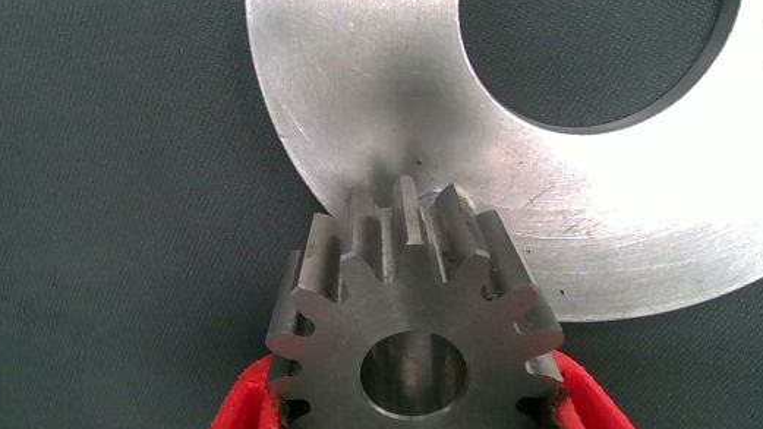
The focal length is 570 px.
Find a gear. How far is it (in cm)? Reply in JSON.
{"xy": [382, 336], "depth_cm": 7.6}
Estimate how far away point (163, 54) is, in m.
0.127
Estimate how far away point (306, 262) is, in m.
0.081
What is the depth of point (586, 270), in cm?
12.5
